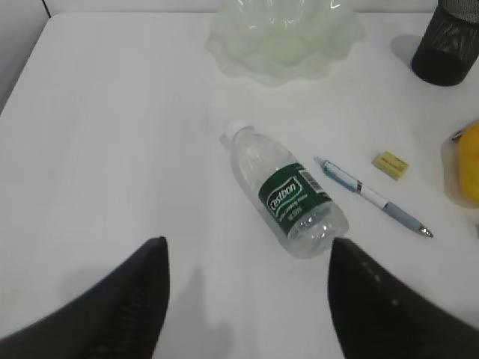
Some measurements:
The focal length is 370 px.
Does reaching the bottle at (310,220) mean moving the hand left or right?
Right
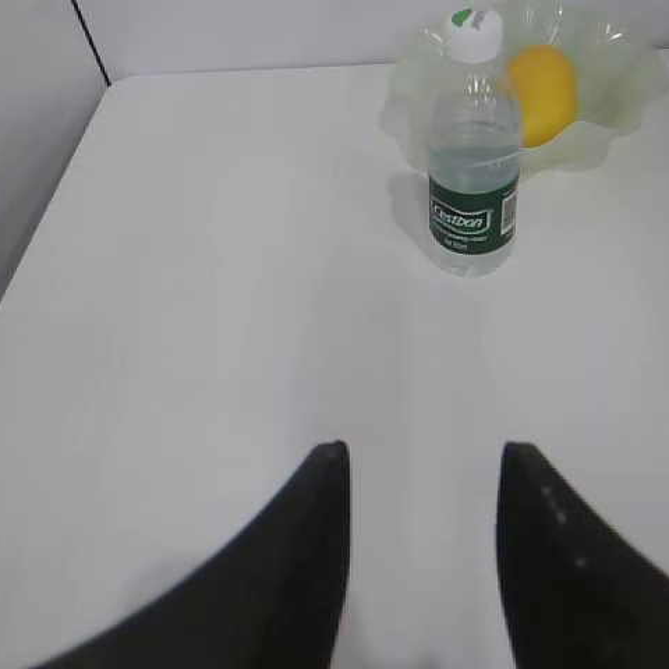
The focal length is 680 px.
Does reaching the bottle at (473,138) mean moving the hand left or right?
Right
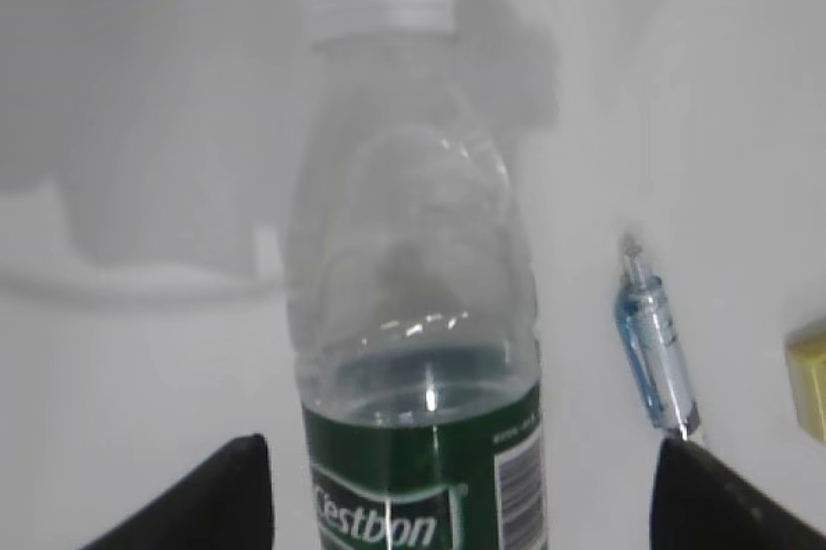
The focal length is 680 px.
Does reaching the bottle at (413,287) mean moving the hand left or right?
Left
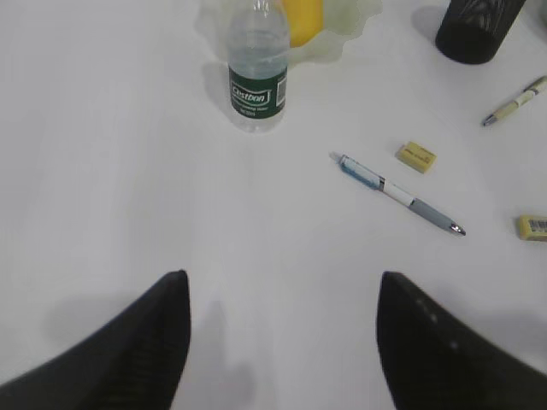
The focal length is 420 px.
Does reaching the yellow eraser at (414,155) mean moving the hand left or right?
Right
